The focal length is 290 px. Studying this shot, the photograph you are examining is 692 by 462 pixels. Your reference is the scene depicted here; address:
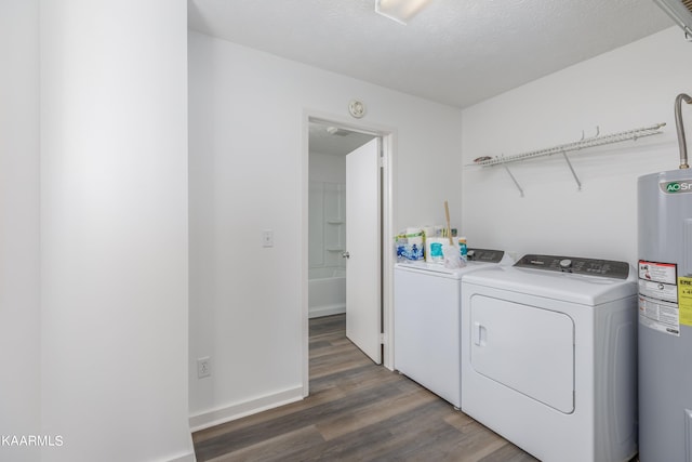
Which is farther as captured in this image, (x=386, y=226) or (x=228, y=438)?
(x=386, y=226)

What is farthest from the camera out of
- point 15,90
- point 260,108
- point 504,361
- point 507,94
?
point 507,94

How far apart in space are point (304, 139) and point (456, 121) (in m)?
1.64

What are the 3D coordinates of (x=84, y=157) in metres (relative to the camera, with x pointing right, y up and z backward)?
(-1.11, 0.31, -1.22)

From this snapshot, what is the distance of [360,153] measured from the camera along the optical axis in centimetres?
281

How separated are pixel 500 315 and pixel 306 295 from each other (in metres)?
1.23

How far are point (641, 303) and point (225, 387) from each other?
227 cm

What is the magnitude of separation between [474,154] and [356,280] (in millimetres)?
1667

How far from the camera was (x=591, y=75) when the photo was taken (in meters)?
1.96

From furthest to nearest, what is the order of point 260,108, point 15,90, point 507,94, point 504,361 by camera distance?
point 507,94 > point 260,108 > point 504,361 > point 15,90

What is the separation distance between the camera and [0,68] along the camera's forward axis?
1091mm

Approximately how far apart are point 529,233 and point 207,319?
2431 mm

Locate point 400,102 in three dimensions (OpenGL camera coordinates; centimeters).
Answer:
(47, 110, -247)

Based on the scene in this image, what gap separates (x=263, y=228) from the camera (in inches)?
75.5

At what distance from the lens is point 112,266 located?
127cm

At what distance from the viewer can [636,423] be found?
147 centimetres

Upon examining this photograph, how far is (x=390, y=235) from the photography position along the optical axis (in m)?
2.43

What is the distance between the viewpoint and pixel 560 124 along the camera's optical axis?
212 cm

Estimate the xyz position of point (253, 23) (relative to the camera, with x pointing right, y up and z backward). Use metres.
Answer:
(-0.52, 1.18, -1.64)

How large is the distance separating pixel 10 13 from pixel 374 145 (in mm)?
2102

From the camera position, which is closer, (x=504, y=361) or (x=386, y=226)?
(x=504, y=361)

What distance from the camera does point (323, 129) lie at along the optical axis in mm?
3340

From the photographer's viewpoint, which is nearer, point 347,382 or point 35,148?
point 35,148
